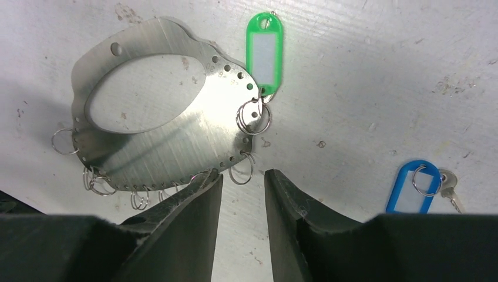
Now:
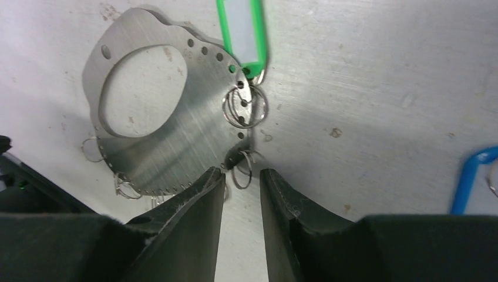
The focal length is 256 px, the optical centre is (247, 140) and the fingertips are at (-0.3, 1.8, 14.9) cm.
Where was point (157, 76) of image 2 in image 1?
[167, 80]
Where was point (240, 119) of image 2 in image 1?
[247, 127]
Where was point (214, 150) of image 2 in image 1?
[216, 150]
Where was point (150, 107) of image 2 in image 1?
[151, 107]
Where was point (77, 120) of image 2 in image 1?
[43, 108]
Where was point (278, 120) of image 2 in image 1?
[278, 131]
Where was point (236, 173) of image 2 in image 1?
[232, 171]
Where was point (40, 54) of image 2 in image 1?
[12, 32]
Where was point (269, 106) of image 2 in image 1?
[273, 119]
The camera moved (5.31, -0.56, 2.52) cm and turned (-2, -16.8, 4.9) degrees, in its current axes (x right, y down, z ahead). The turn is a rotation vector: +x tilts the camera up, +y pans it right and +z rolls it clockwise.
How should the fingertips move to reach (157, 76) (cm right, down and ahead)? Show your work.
Match in image 1: (167, 80)
Lens distortion: small
Corrected for the turn = (167, 80) rotated by (2, 16.8, -4.9) degrees = (239, 77)
Shift in x = 239 − 157 = 82 px
Pixels from centre = 239 − 247 = -8 px
Depth = (focal length × move right − pixels from centre × move ahead) / shift = (256 × 5.31 − (-8) × 2.52) / 82 = (1359.36 − (-20.16)) / 82 = 1379.52 / 82 = 16.8 cm
Right of the camera = (x − centre x) × depth / focal length = (157 − 247) × 16.8 / 256 = -5.9 cm
Down from the camera = (y − centre y) × depth / focal length = (76 − 140) × 16.8 / 256 = -4.2 cm
From the fingertips = (right, down, depth) − fingertips = (-5.9, -4.2, 16.8) − (-0.3, 1.8, 14.9) = (-5.6, -6.0, 1.9) cm
Between the fingers? no
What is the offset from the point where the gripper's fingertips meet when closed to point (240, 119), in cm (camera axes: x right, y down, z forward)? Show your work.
Match in image 1: (247, 127)
Lens distortion: small
Corrected for the turn = (247, 127) rotated by (2, 16.8, -4.9) degrees = (323, 114)
Shift in x = 323 − 240 = 83 px
Pixels from centre = 323 − 247 = 76 px
Depth = (focal length × move right − pixels from centre × move ahead) / shift = (256 × 5.31 − 76 × 2.52) / 83 = (1359.36 − 191.52) / 83 = 1167.84 / 83 = 14.1 cm
Right of the camera = (x − centre x) × depth / focal length = (240 − 247) × 14.1 / 256 = -0.4 cm
Down from the camera = (y − centre y) × depth / focal length = (119 − 140) × 14.1 / 256 = -1.2 cm
From the fingertips = (right, down, depth) − fingertips = (-0.4, -1.2, 14.1) − (-0.3, 1.8, 14.9) = (-0.1, -3.0, -0.8) cm
Between the fingers? no
